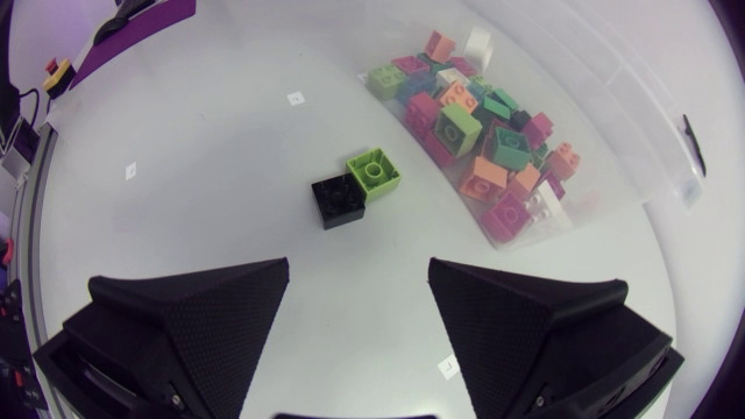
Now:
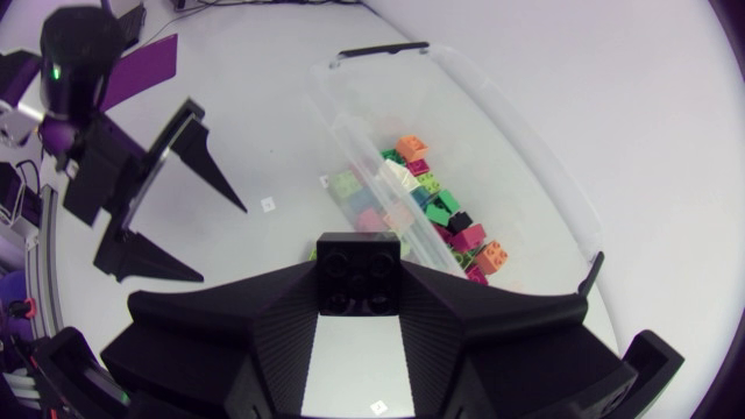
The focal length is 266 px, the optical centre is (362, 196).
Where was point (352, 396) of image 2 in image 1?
[409, 346]
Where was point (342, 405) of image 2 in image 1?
[395, 362]
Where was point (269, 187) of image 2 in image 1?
[298, 83]
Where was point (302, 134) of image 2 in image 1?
[334, 42]
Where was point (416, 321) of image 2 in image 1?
on the gripper
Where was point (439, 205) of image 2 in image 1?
[496, 100]
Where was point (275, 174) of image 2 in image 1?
[305, 72]
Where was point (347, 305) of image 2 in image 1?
moved
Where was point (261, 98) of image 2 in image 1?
[288, 19]
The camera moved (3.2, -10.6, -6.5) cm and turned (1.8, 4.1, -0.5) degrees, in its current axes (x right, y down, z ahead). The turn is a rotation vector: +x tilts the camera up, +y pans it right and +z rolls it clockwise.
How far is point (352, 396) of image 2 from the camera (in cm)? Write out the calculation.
Same point in image 1: (409, 346)
Lens distortion: too large to triangulate
Estimated depth ~ 23.0 cm
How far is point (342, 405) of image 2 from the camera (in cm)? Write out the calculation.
Same point in image 1: (395, 362)
Lens distortion: too large to triangulate
Estimated depth ~ 22.3 cm
